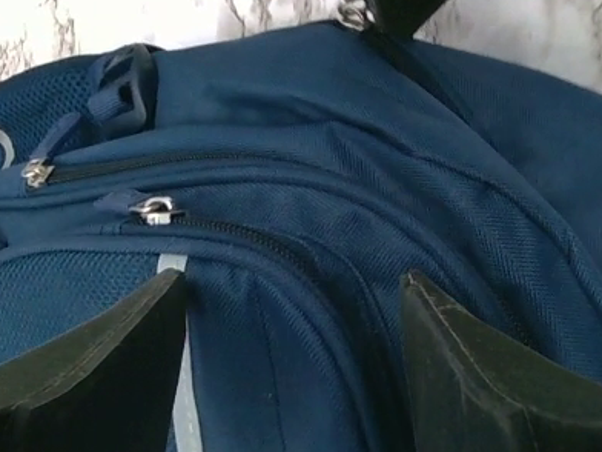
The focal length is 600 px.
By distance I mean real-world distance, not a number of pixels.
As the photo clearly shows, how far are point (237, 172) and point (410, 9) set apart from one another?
0.077m

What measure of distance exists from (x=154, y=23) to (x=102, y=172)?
0.671 ft

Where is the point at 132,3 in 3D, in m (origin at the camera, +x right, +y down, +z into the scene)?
(-0.106, -0.140, 0.377)

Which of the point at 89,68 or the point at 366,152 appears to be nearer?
the point at 366,152

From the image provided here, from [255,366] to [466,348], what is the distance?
0.261 ft

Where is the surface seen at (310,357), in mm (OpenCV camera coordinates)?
(3, 33, 155)

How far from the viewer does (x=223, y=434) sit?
0.541 feet

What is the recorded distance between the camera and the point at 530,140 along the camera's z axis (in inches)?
7.67

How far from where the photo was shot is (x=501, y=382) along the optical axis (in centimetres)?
8.0

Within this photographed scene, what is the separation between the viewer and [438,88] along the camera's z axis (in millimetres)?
196

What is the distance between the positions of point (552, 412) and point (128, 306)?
0.080 m

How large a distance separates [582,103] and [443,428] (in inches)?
5.82

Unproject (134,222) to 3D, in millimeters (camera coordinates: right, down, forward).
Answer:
(-50, -1, 181)

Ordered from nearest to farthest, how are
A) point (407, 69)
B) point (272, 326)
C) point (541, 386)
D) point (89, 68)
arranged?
point (541, 386)
point (272, 326)
point (407, 69)
point (89, 68)

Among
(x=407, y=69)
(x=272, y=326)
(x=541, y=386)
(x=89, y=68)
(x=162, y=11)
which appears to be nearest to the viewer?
(x=541, y=386)

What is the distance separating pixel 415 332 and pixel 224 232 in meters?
0.064

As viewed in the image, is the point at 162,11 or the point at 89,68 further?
the point at 162,11

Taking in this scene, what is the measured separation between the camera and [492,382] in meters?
0.080

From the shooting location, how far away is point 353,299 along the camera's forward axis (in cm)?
16.1

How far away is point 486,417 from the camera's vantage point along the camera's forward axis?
73mm

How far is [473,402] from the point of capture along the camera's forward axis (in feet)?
0.257

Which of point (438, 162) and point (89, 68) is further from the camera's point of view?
point (89, 68)

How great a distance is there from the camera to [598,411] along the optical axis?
0.065 meters
